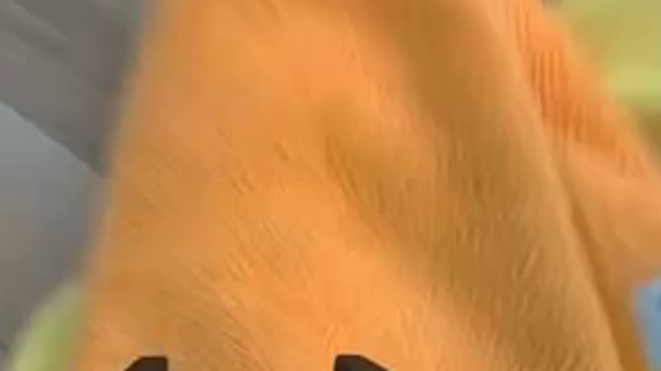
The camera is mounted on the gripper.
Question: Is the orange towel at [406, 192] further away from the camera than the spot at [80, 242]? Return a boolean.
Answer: false

